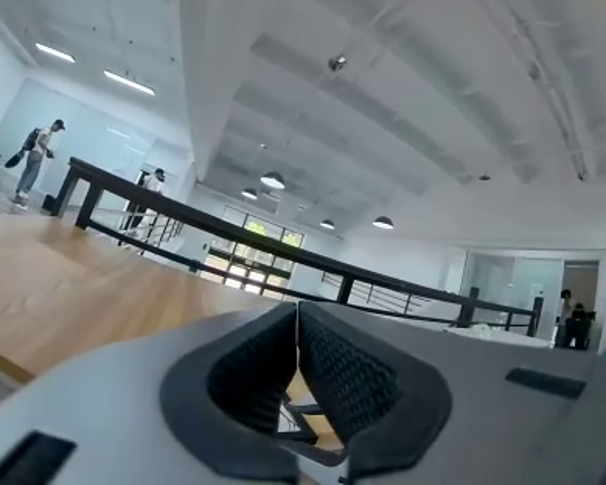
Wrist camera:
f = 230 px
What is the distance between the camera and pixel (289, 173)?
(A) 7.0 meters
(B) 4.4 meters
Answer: (A) 7.0 meters
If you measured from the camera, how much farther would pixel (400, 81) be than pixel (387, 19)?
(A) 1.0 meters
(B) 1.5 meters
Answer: (A) 1.0 meters
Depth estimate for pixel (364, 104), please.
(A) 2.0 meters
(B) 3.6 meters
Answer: (B) 3.6 meters
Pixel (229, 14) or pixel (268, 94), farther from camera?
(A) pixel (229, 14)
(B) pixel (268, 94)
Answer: (B) pixel (268, 94)
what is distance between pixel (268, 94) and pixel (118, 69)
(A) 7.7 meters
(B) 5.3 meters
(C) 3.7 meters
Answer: (C) 3.7 meters
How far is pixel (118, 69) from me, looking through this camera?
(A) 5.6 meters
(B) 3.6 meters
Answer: (B) 3.6 meters
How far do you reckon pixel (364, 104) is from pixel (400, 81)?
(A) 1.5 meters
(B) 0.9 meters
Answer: (B) 0.9 meters
